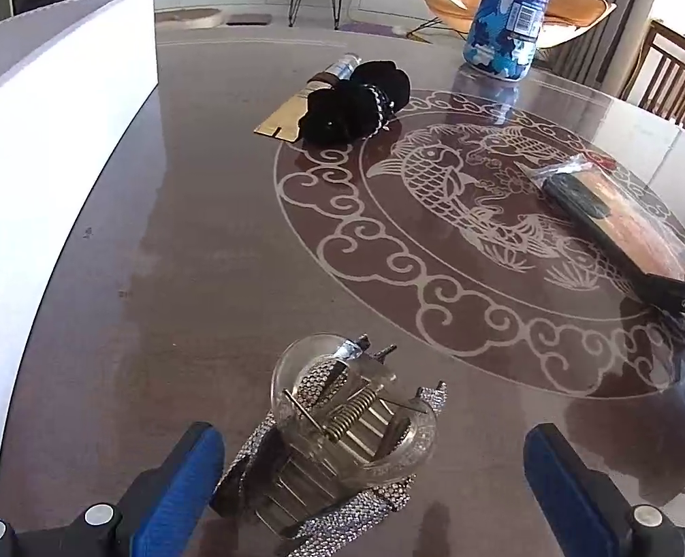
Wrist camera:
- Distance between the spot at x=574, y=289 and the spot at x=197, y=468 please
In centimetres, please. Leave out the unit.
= 21.9
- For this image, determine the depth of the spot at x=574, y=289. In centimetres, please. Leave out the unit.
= 22.1
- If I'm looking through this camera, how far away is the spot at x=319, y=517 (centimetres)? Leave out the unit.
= 10.7
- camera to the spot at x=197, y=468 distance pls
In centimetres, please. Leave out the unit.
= 9.3
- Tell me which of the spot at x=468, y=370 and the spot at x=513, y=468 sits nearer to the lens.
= spot at x=513, y=468
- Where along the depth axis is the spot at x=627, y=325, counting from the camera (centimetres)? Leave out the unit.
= 20.8
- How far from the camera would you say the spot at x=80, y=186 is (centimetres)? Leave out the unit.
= 21.4
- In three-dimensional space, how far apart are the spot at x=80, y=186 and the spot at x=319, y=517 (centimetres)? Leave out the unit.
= 22.4
